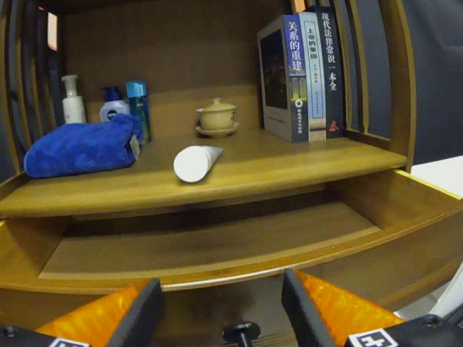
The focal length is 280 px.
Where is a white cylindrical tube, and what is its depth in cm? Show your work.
Pixel: (195, 162)
Endpoints: (173, 164), (214, 164)
Size in pixels = 214 - 173 = 41 px
Actual size: about 4.5 cm
Depth = focal length * actual size / size in pixels = 280 * 4.5 / 41 = 30.7 cm
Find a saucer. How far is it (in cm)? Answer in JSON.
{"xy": [218, 133], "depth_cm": 55.0}
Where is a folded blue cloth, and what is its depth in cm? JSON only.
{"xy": [82, 147], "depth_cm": 36.2}
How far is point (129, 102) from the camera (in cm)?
53.7
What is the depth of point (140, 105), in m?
0.54
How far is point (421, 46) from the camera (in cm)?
105.0
